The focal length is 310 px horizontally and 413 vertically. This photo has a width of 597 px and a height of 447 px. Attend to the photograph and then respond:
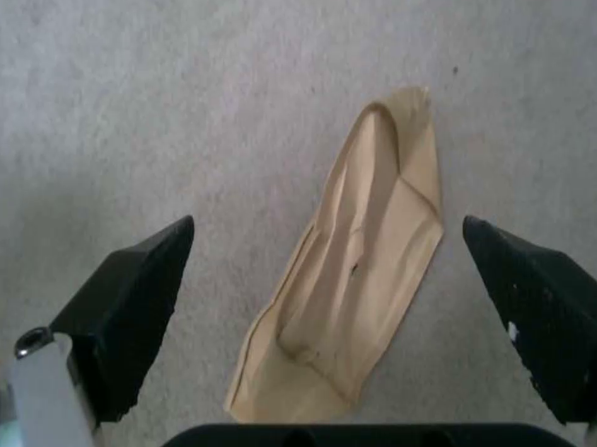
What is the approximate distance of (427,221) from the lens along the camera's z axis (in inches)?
7.94

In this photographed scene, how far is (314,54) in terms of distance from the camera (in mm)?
250

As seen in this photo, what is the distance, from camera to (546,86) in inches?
8.33

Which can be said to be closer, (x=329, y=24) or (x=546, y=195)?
(x=546, y=195)

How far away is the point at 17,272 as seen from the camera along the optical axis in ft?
0.798

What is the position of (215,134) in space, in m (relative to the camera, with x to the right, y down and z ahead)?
(-0.066, -0.053, 0.246)

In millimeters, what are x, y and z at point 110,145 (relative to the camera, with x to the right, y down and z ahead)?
(-160, -50, 260)

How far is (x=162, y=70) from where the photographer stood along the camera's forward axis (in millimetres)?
273

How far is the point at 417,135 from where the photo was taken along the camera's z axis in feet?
0.701

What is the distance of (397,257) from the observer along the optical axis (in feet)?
0.659

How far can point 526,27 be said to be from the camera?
0.226 m

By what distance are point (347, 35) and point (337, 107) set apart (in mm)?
52

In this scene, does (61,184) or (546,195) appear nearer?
(546,195)

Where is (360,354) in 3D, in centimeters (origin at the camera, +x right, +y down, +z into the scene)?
(4.0, 6.2, 19.6)

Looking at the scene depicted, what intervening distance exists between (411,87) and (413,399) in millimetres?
156

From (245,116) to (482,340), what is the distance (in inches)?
8.08

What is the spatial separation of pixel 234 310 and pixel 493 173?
0.187m

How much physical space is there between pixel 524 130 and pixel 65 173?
35.6cm

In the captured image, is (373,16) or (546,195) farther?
(373,16)

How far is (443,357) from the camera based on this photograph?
0.630 feet

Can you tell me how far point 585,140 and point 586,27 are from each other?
68 millimetres
